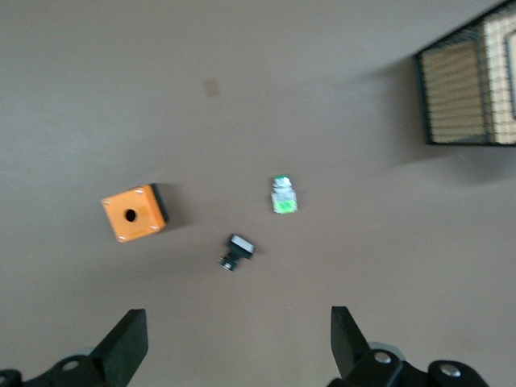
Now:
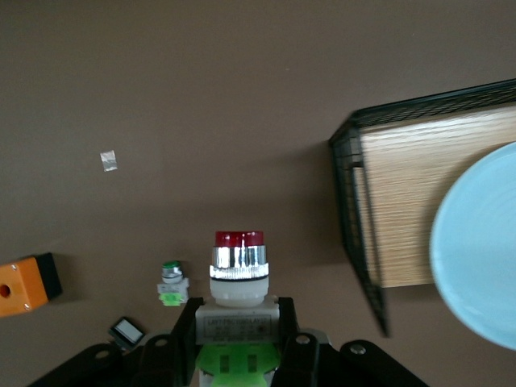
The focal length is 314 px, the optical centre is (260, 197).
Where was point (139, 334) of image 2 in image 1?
[251, 245]
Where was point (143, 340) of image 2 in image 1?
[258, 249]
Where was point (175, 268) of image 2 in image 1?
[285, 179]
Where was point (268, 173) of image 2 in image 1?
[361, 87]
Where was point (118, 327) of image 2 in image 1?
[233, 241]
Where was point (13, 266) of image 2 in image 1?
[137, 191]
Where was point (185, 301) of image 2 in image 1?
[295, 208]
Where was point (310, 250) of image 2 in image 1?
[399, 151]
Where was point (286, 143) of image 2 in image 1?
[376, 59]
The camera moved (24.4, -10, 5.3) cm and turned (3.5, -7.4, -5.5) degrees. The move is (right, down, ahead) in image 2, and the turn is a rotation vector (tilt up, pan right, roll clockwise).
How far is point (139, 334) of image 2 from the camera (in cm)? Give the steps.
In image 1: (251, 245)
Lens distortion: small
Corrected for the turn = (251, 245) rotated by (-3.5, 7.4, 5.5) degrees = (286, 266)
Parallax in x = 286 − 139 = 147 px
Pixels from centre = 286 − 260 = 26 px
Depth = (focal length × move right − pixels from centre × move ahead) ÷ parallax = (314 × 24.4 − 26 × 5.3) ÷ 147 = (7661.6 − 137.8) ÷ 147 = 7523.8 ÷ 147 = 51.2 cm
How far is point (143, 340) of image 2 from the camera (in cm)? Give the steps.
In image 1: (258, 249)
Lens distortion: small
Corrected for the turn = (258, 249) rotated by (-3.5, 7.4, 5.5) degrees = (293, 271)
Parallax in x = 293 − 143 = 150 px
Pixels from centre = 293 − 260 = 33 px
Depth = (focal length × move right − pixels from centre × move ahead) ÷ parallax = (314 × 24.4 − 33 × 5.3) ÷ 150 = (7661.6 − 174.9) ÷ 150 = 7486.7 ÷ 150 = 49.9 cm
